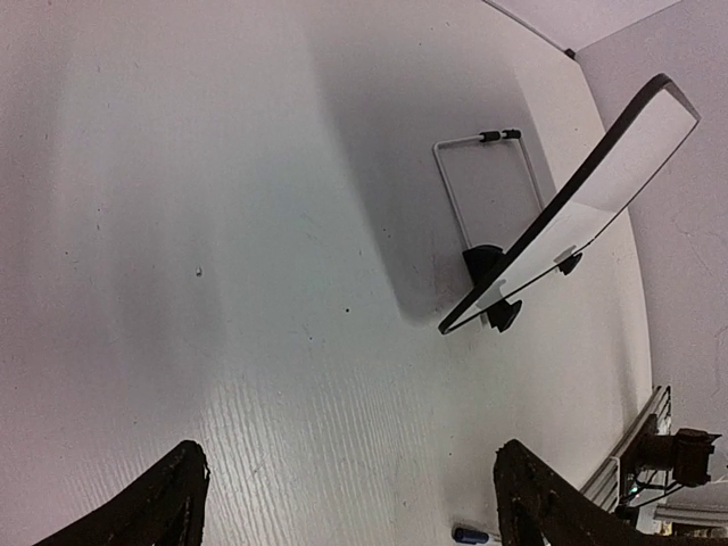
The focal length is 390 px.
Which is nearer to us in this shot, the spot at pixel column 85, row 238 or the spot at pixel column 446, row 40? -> the spot at pixel column 85, row 238
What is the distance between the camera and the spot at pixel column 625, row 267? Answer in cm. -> 56 centimeters
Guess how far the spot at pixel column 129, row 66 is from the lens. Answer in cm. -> 19 centimeters
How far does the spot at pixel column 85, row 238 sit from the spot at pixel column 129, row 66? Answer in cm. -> 11 centimeters
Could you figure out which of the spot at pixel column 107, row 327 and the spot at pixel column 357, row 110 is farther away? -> the spot at pixel column 357, row 110
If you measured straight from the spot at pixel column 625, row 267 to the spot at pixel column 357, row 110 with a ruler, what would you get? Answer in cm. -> 56 centimeters
